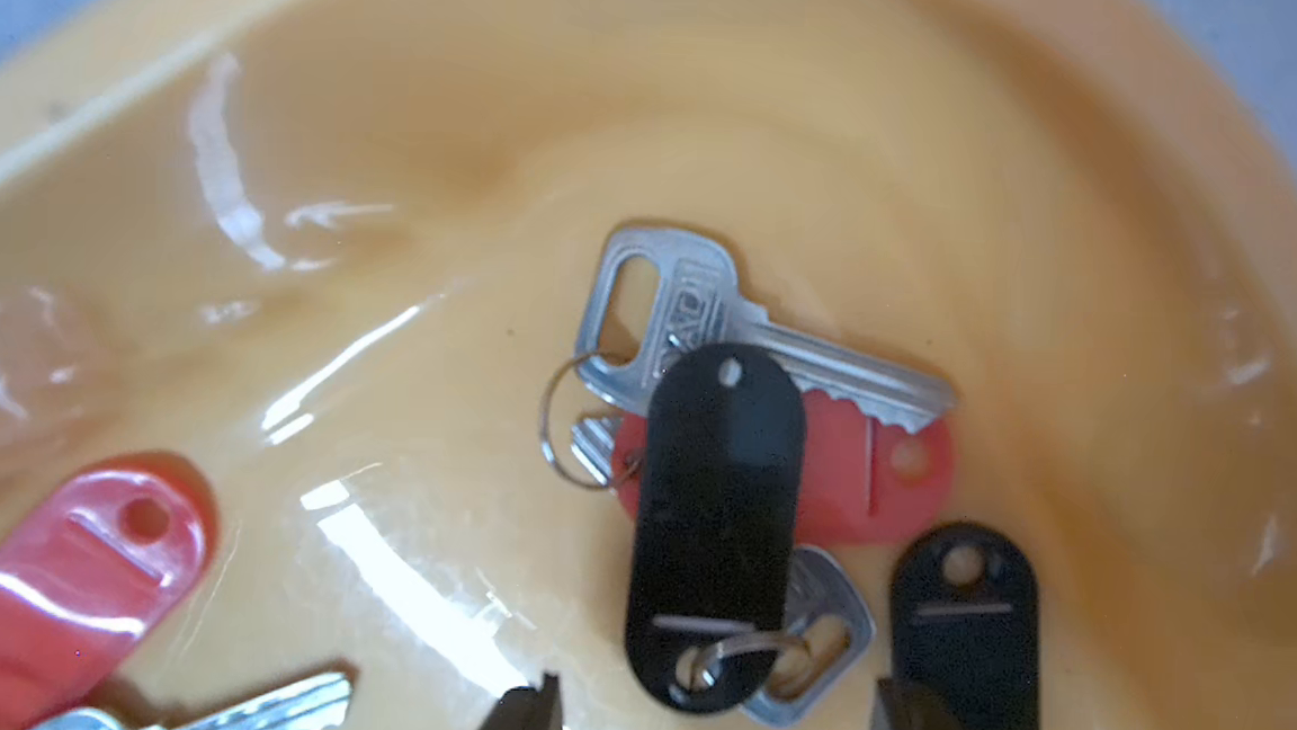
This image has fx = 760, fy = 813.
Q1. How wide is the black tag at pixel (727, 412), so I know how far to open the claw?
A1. About 2.1 cm.

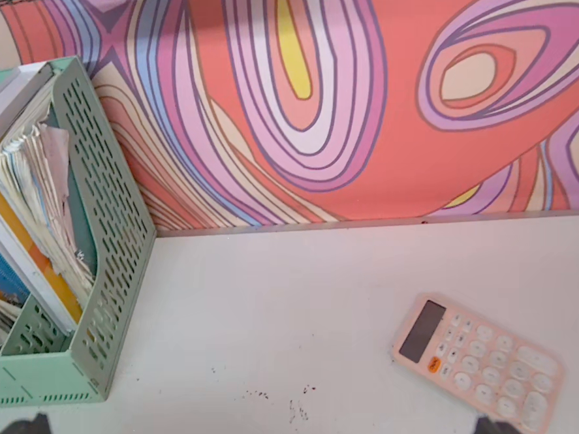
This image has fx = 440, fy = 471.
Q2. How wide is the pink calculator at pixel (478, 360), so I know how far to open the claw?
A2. About 8.5 cm.

